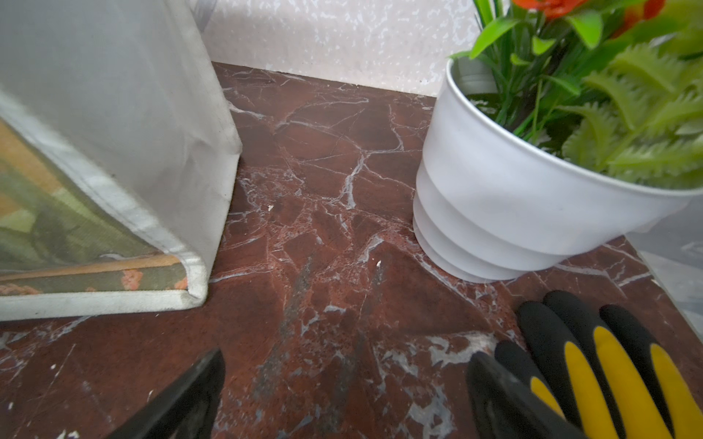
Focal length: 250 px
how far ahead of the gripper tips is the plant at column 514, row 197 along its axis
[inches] The plant at column 514, row 197 is 1.8 inches ahead.
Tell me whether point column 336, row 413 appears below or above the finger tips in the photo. In the photo, point column 336, row 413 is below the finger tips.
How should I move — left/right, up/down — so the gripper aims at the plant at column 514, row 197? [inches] Needs 3.1 inches to the right and 1.8 inches up to point at the plant at column 514, row 197.
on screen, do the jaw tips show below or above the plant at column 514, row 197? The jaw tips appear below the plant at column 514, row 197 in the 2D image.
